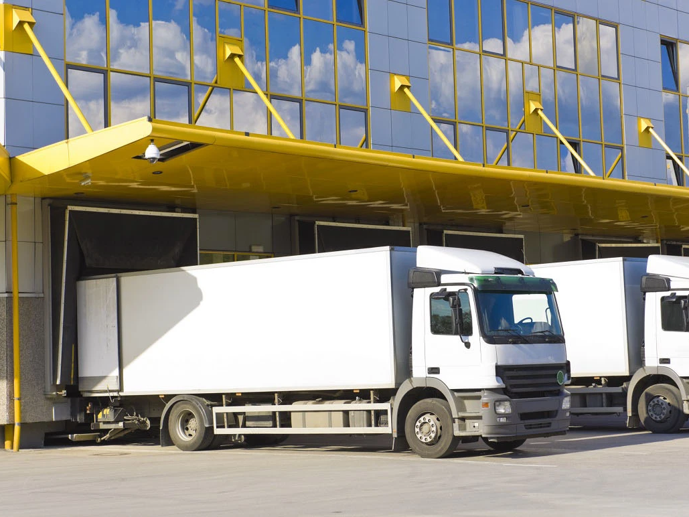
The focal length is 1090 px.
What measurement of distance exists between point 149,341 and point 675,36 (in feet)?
71.0

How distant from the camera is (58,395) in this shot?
64.5 ft

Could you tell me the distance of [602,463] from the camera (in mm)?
13904

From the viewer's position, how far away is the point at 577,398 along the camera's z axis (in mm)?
19415

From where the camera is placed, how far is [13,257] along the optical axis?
19.4 m

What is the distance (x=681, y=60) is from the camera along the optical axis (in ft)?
110

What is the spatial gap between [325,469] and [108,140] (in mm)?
5964

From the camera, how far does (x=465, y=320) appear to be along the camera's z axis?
15.0 meters

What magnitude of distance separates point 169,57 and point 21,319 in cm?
608

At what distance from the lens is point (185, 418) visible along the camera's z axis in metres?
18.2

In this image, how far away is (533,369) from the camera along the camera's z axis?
603 inches

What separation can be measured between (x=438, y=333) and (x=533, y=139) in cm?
1462

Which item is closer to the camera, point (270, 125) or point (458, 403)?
point (458, 403)

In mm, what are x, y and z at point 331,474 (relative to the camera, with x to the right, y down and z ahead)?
(-156, 2649, 13360)

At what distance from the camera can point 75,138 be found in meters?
16.9

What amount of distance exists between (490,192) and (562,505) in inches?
520

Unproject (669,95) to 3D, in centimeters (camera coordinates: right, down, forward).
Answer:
(989, -497, 3291)

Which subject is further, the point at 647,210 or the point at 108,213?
the point at 647,210

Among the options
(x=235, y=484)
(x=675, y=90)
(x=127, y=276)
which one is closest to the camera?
(x=235, y=484)

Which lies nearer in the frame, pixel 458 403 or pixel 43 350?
pixel 458 403

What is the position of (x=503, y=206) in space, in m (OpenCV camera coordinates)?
(3.64, -1.19, 24.81)

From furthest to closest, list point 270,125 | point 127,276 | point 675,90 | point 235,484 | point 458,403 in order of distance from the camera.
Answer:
point 675,90 → point 270,125 → point 127,276 → point 458,403 → point 235,484

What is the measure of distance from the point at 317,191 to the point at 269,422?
5.92m
